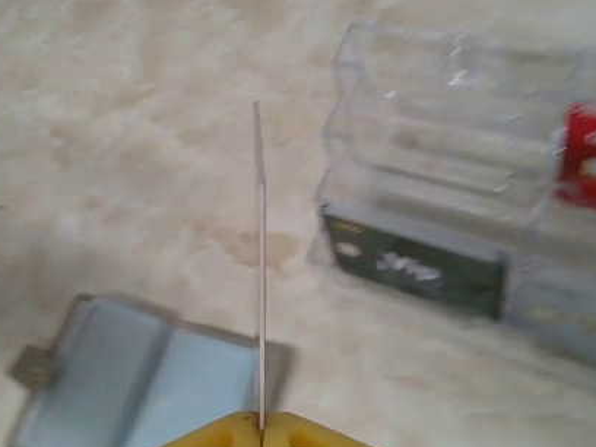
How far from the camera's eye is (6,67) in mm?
526

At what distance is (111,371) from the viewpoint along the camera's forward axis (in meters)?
0.327

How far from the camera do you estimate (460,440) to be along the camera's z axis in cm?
26.6

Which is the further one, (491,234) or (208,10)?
(208,10)

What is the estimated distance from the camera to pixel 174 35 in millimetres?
465

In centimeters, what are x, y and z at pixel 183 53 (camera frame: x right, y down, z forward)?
(-9.1, -13.5, 45.2)

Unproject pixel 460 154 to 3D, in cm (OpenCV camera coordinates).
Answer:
(9.2, -4.0, 33.4)

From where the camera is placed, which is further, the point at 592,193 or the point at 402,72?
the point at 402,72

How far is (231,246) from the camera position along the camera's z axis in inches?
13.91

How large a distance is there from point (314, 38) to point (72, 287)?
24.2 cm

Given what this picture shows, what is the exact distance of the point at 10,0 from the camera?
58.1cm

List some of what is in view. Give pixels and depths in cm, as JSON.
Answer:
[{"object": "tray", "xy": [449, 88], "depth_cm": 35.7}, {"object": "dark card", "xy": [414, 260], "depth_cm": 27.1}, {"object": "holder", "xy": [143, 387], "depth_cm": 31.6}]

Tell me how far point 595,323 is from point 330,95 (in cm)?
21.5

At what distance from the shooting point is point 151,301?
0.353m

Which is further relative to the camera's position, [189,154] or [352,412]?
[189,154]

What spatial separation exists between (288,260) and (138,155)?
15.4 centimetres

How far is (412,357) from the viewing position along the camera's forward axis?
0.290m

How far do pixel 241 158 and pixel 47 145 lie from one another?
18.2cm
